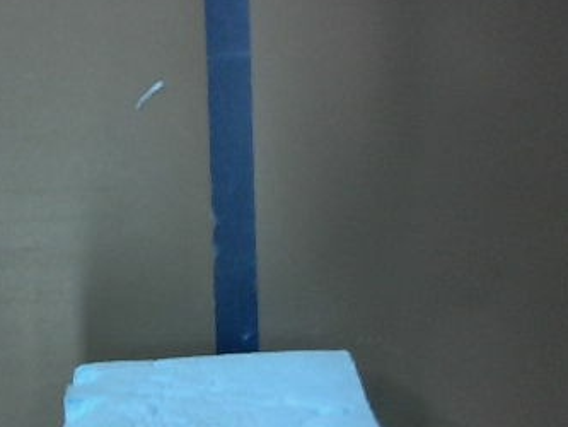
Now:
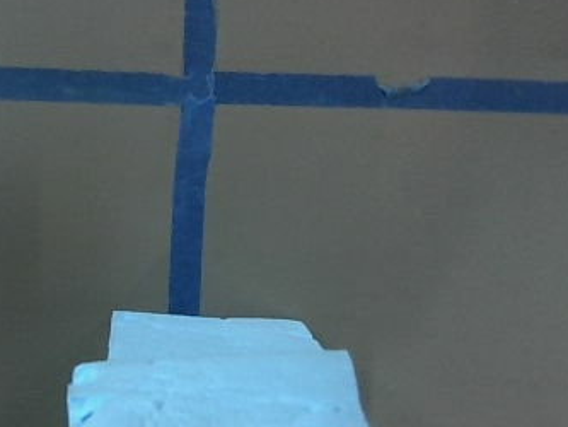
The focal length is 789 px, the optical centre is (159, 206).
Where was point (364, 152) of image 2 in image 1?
out of view
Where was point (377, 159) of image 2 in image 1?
out of view
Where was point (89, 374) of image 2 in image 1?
moved
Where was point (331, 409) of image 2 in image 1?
moved
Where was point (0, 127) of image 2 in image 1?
out of view
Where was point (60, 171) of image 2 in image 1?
out of view
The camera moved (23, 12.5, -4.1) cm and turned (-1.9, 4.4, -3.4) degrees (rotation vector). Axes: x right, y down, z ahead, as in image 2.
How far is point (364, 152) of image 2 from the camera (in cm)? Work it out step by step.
Match in image 1: out of view, so can't triangulate
Estimated depth ~ 24.0 cm
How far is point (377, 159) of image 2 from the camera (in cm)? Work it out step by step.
Match in image 1: out of view, so can't triangulate
Estimated depth ~ 24.0 cm
